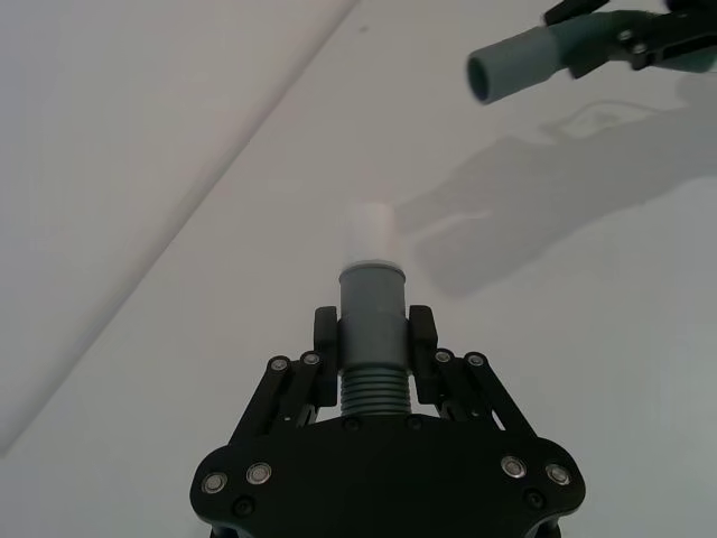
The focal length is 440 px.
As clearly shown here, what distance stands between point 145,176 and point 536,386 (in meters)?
0.34

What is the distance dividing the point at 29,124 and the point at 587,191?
384mm

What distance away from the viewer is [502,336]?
255 mm

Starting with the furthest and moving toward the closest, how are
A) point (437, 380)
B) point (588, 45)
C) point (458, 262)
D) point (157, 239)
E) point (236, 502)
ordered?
point (157, 239) → point (458, 262) → point (588, 45) → point (437, 380) → point (236, 502)

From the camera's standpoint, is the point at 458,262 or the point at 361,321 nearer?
the point at 361,321

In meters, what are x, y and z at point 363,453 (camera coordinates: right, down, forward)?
(0.001, 0.047, 0.108)

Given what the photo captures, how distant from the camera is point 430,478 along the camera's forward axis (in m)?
0.10

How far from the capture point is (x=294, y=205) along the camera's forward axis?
35.2 centimetres

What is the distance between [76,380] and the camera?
321mm

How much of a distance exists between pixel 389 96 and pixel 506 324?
255mm

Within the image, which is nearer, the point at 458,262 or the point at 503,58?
the point at 503,58

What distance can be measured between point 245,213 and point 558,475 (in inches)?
12.24

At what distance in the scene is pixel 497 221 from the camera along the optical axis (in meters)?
0.31

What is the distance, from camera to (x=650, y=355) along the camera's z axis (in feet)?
0.77

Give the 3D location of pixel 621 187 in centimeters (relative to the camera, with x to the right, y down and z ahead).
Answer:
(17.9, -5.1, 30.0)

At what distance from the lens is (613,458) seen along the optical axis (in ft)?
0.69

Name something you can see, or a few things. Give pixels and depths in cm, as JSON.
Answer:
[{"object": "grey cuff", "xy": [370, 308], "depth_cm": 16.1}, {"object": "ribbed pipe", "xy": [370, 390], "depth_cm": 14.8}]

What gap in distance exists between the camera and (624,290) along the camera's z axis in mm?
259
